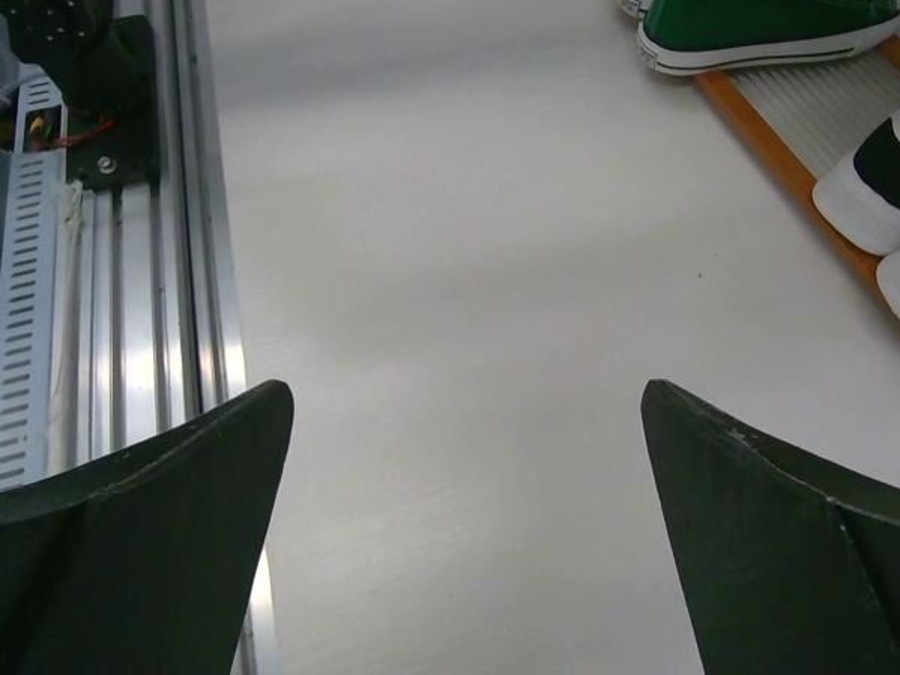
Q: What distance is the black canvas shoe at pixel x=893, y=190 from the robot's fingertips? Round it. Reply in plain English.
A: Measured from the fingertips, the black canvas shoe at pixel x=893, y=190 is 36 cm away.
